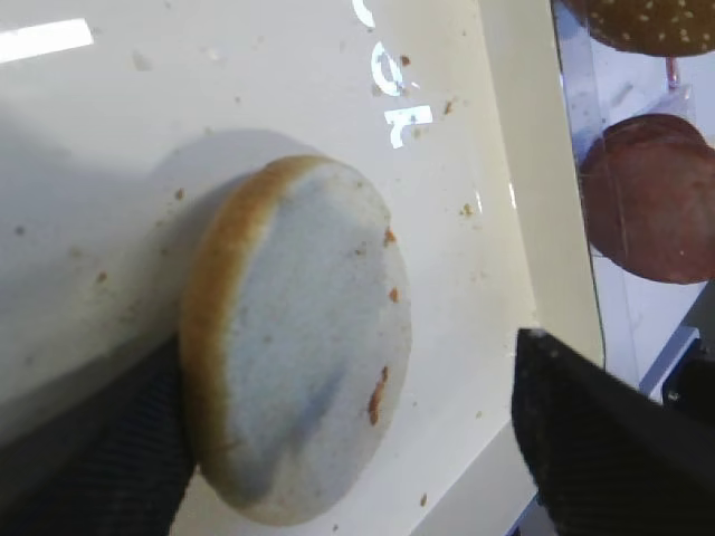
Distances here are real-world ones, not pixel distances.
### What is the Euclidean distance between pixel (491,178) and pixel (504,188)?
1.0cm.

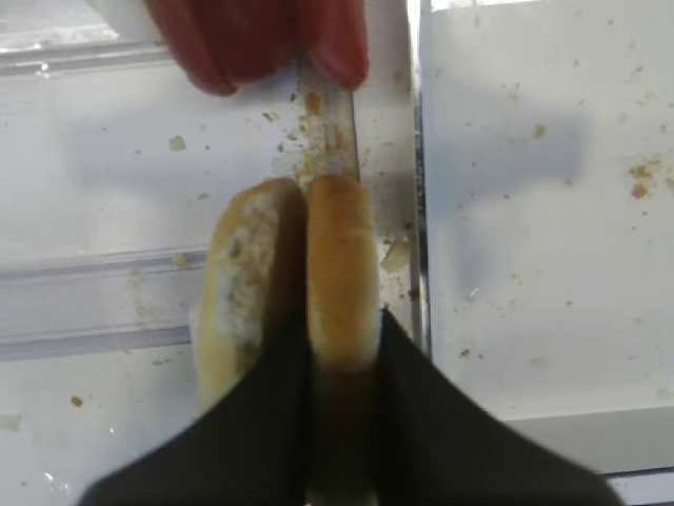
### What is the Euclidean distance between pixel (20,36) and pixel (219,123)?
6.9cm.

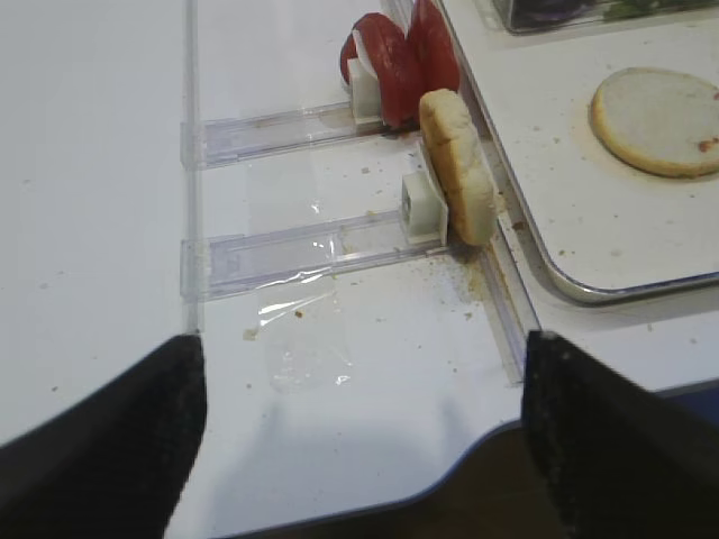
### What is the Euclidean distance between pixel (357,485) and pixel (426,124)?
18.1cm.

